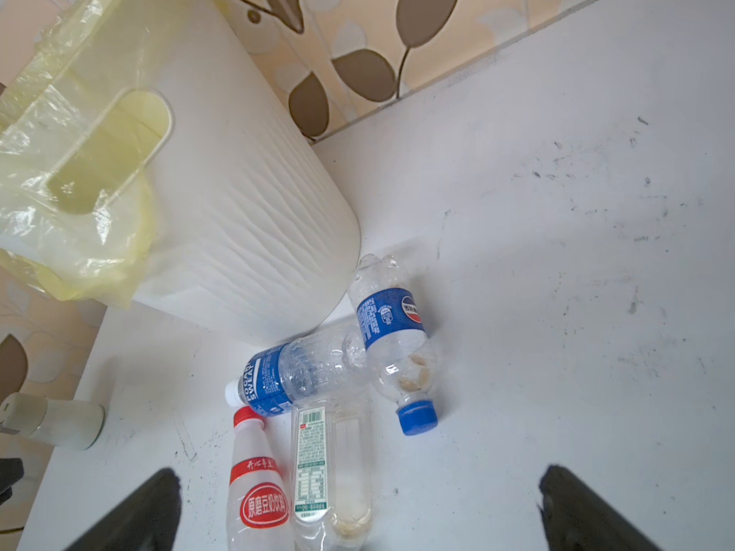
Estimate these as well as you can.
Straight-line distance, the surface at (x=47, y=239) to the surface at (x=24, y=307): 62cm.
Measured point to point, the surface at (x=170, y=62) and the surface at (x=387, y=214) are 28cm apart.
The range from the camera to the surface at (x=47, y=239) is 22cm.
The additional distance from the camera to the surface at (x=24, y=307), beyond the surface at (x=674, y=100), is 30cm.
The surface at (x=144, y=68) and the surface at (x=134, y=130) are 3cm apart.
Checking the surface at (x=134, y=130) against the surface at (x=387, y=214), the farther from the camera turns out to be the surface at (x=387, y=214).
